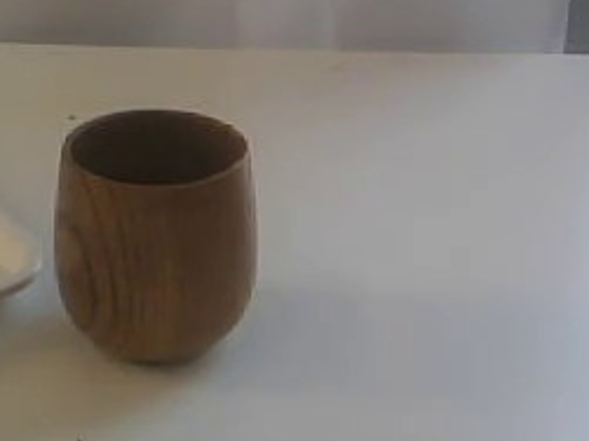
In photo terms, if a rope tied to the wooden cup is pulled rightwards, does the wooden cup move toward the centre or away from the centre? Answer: toward the centre
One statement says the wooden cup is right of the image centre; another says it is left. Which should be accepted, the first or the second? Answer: the second
